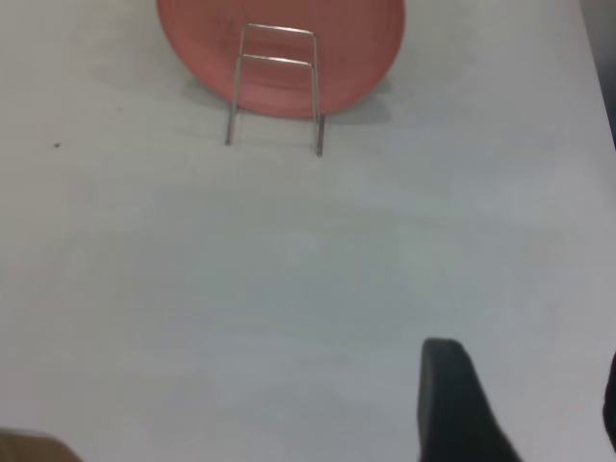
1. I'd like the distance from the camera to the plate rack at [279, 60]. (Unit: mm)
~529 millimeters
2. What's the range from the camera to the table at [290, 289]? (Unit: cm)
~46.6 centimeters
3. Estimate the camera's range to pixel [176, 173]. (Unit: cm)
~51.7 centimeters
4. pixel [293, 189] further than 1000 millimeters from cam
No
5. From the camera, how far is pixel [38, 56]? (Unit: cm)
~57.8 centimeters
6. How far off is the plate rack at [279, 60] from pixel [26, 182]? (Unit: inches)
~9.6 inches
